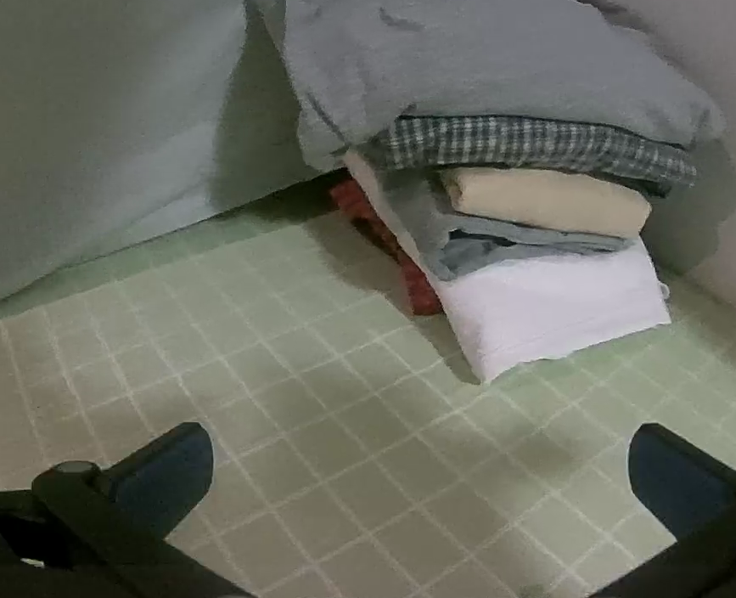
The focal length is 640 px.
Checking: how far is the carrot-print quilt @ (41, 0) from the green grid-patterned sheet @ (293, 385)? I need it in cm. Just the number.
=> 35.3
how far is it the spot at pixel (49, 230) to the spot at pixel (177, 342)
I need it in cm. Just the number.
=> 17.3
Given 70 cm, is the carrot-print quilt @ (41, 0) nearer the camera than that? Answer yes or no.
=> Yes.
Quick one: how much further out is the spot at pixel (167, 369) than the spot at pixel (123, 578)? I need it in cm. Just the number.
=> 41.0
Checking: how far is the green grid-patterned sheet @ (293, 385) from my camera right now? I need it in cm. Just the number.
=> 47.0
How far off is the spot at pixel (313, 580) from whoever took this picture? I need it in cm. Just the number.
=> 33.2
